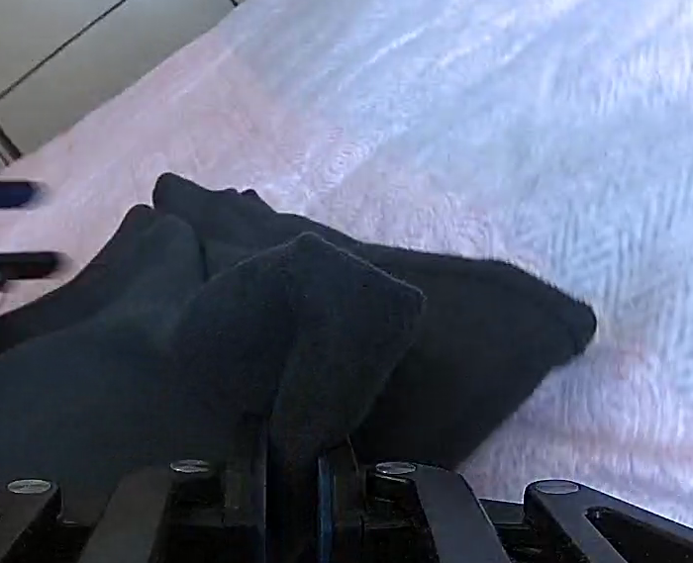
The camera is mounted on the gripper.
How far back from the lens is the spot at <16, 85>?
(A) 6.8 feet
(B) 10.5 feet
(A) 6.8 feet
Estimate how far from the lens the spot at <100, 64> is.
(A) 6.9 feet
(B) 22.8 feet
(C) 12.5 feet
(A) 6.9 feet
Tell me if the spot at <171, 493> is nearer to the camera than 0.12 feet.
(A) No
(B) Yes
(A) No
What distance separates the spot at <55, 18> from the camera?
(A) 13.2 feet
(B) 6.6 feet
(B) 6.6 feet
